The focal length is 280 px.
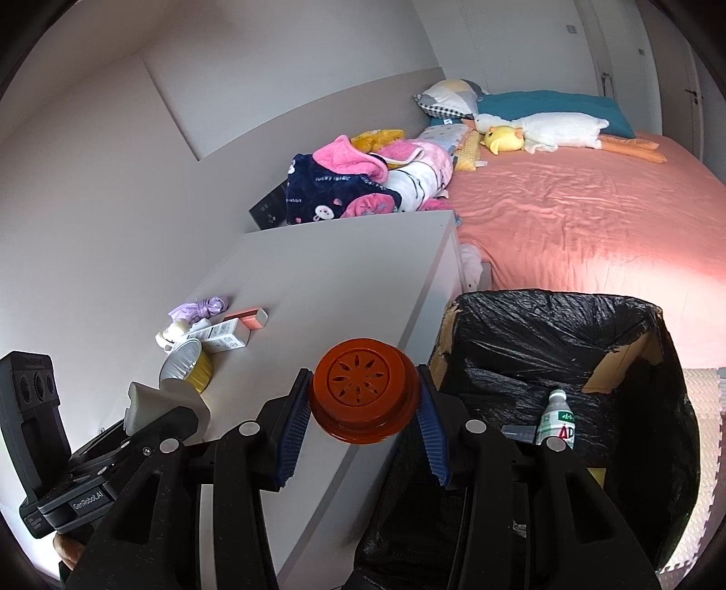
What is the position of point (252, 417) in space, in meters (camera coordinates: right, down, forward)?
(-0.109, 0.109, 0.241)

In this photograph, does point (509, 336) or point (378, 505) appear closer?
point (378, 505)

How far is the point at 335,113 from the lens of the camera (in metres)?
0.826

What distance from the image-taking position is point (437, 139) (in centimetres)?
116.7

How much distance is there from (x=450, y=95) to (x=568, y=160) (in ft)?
2.887

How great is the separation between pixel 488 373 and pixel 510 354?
5.6 cm

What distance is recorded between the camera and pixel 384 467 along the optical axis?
239 millimetres

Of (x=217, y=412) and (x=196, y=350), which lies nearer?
(x=217, y=412)

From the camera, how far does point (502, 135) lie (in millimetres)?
1026

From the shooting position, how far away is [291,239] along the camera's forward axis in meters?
0.473

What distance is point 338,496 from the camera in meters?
0.178

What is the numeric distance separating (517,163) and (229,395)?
127.5 cm

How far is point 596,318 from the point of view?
0.272 m

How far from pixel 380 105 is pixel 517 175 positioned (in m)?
0.692

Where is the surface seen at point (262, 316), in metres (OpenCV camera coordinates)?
(-0.126, 0.013, 0.329)

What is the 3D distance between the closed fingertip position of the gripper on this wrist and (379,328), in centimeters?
13.3

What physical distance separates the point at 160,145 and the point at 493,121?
1.483m

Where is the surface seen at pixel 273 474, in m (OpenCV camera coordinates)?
(-0.025, 0.047, 0.065)

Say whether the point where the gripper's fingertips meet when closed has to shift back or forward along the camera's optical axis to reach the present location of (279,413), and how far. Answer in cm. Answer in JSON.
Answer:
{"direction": "back", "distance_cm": 4.2}

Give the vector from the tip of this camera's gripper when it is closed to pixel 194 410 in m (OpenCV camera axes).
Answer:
(-0.099, 0.024, 0.002)

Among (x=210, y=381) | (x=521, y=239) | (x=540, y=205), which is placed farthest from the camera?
(x=540, y=205)

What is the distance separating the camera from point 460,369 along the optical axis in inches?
16.54

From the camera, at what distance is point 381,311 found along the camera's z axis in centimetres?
27.5

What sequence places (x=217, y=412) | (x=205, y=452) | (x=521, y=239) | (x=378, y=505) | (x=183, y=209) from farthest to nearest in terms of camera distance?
(x=521, y=239) → (x=183, y=209) → (x=217, y=412) → (x=378, y=505) → (x=205, y=452)

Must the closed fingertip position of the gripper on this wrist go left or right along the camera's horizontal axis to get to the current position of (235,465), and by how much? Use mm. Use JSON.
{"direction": "left", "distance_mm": 35}

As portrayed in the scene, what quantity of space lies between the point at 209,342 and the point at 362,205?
1.216 feet

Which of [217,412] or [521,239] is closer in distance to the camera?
[217,412]
